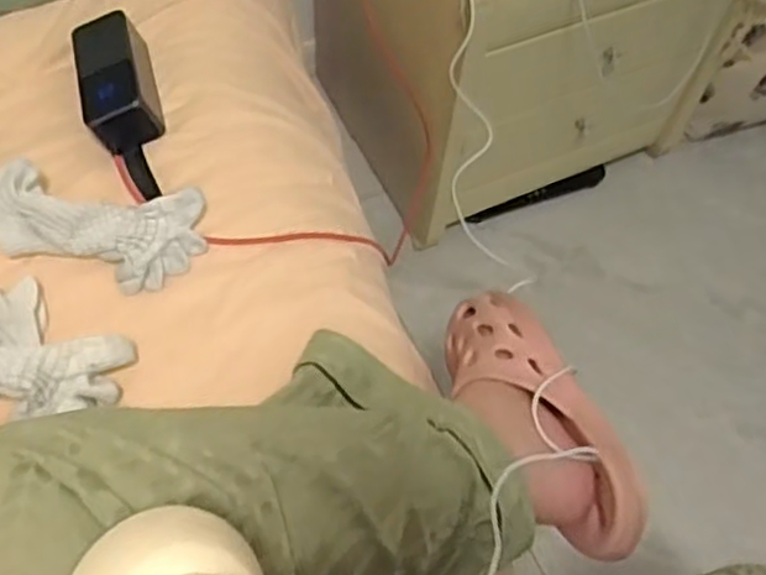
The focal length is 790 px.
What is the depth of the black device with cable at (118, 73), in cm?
70.1
